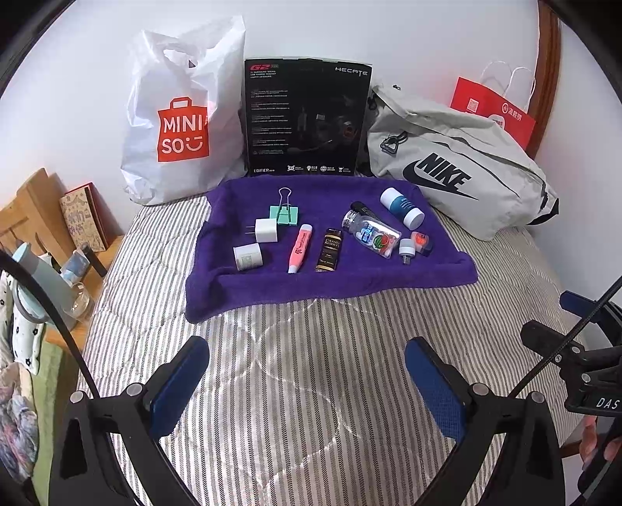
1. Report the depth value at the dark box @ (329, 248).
11.8in.
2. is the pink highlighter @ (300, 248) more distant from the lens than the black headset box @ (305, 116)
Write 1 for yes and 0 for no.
0
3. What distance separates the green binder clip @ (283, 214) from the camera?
13.2in.
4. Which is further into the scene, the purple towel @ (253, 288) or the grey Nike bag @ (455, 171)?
The grey Nike bag.
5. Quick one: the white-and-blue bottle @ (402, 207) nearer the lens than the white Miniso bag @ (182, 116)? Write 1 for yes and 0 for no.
0
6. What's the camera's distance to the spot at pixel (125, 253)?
11.8in.
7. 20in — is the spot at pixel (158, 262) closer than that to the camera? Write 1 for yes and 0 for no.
1
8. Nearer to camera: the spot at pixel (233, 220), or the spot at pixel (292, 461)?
The spot at pixel (292, 461).
